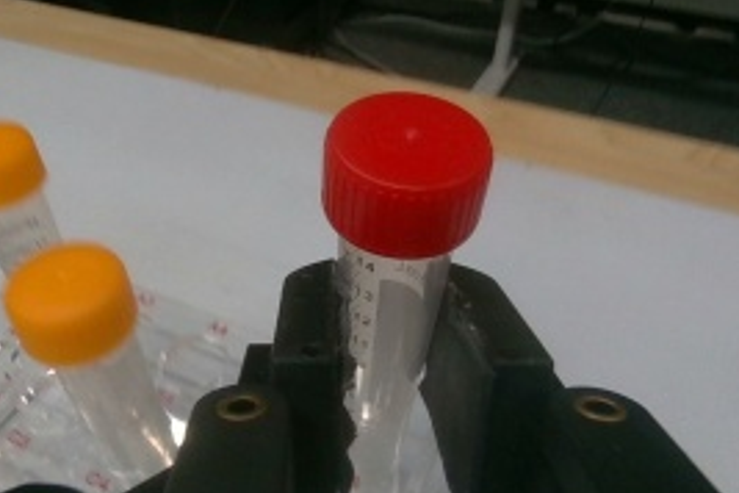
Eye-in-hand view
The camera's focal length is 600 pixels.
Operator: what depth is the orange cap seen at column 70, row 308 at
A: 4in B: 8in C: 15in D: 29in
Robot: A
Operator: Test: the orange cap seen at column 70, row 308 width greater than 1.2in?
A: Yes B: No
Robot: B
